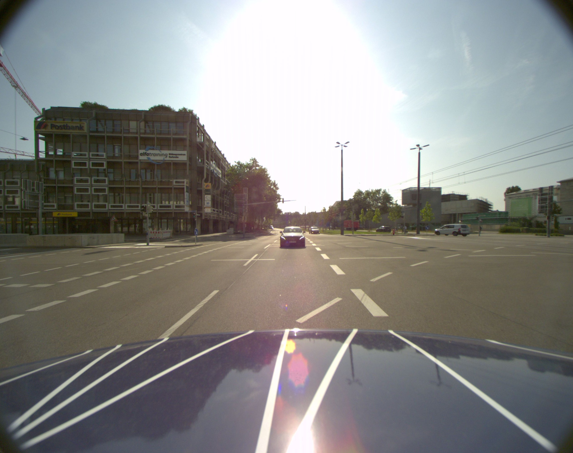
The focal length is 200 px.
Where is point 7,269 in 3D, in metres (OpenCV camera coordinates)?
(-11.63, 1.69, 8.36)

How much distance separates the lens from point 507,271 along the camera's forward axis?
22.3ft

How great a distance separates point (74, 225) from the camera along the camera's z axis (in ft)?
121

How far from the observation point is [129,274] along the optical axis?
7.36 meters

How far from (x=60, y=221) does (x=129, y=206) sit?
1360 cm

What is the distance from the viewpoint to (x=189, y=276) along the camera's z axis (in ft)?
22.6

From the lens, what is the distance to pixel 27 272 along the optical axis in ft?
25.7

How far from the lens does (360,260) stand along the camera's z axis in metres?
9.39

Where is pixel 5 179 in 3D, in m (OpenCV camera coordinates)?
(-46.61, -8.13, 33.26)

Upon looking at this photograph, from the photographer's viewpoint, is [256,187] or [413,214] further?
[413,214]

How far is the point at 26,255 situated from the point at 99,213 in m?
26.5

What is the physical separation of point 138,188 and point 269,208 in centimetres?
2801

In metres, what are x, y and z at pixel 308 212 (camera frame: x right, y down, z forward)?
(7.13, -5.52, 67.32)

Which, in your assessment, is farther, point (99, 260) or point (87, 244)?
point (87, 244)

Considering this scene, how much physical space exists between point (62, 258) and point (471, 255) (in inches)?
847

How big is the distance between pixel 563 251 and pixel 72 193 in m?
55.4

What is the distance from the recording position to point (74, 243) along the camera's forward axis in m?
14.3

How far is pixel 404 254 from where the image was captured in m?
10.8

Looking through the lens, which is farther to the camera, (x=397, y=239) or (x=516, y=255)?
(x=397, y=239)

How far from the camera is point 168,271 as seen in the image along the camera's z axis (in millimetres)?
7767

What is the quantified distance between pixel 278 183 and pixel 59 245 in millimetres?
45958

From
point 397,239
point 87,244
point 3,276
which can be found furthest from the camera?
point 397,239

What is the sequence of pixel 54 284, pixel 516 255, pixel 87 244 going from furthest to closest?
pixel 87 244, pixel 516 255, pixel 54 284
